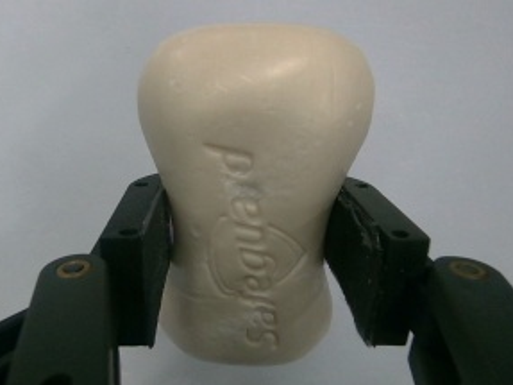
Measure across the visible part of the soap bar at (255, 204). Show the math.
True size ≈ 8.3 cm
Endpoints: (255, 25), (255, 364)
Size in pixels = 364 − 25 = 339 px
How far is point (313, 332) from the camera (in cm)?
10.5
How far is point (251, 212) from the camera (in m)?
0.089
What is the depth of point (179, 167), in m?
0.088
